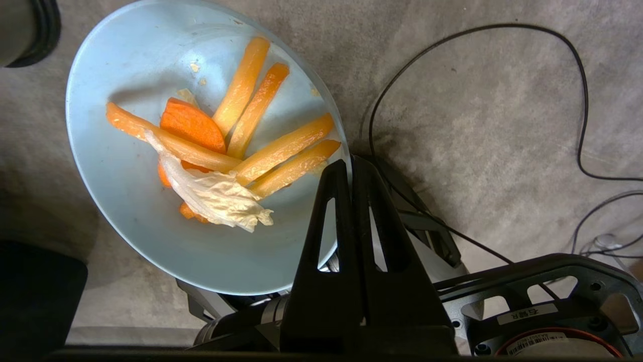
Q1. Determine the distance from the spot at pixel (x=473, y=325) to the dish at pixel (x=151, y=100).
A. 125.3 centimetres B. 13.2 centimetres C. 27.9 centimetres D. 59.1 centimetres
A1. C

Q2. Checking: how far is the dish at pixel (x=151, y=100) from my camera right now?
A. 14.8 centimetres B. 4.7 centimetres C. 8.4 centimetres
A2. A

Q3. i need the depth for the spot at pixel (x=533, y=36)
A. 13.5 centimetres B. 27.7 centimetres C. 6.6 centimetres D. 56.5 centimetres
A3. D

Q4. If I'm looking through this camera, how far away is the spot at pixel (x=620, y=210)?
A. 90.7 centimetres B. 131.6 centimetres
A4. A

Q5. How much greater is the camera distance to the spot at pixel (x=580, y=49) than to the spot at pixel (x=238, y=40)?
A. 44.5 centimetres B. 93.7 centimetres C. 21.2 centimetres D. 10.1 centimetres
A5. A

